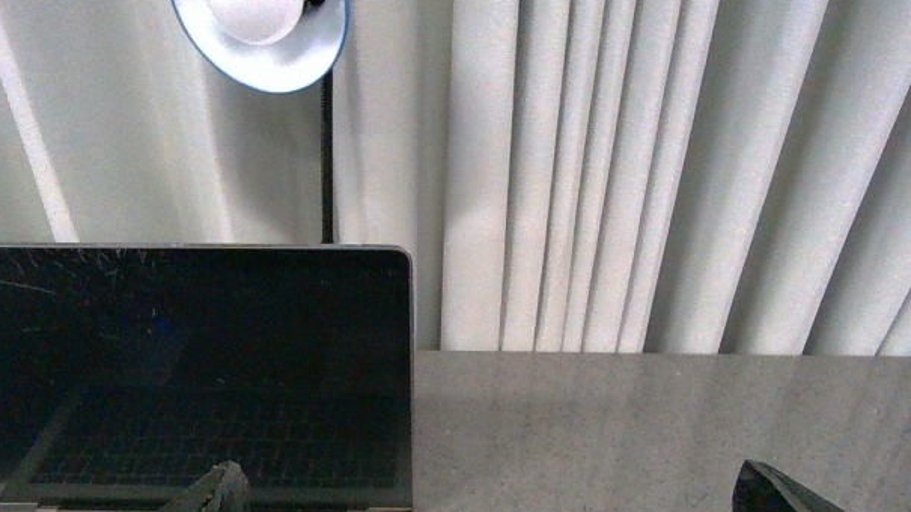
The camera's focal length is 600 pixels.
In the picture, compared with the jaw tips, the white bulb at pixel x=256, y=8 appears higher.
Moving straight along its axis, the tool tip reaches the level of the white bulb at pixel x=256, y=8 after 13.0 in.
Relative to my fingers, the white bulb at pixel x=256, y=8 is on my left.
